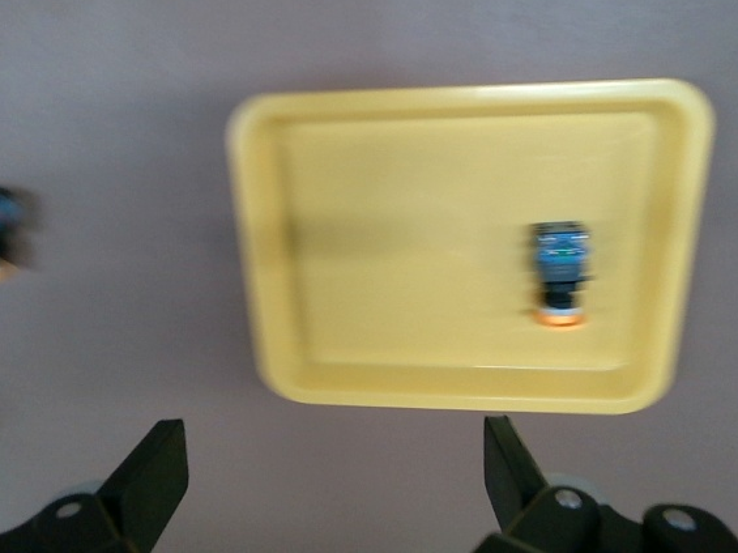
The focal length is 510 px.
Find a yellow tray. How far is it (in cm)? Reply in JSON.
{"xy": [389, 205], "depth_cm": 40.3}
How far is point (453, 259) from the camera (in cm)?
41.1
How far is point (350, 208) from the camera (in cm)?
40.9
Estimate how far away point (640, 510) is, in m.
0.468
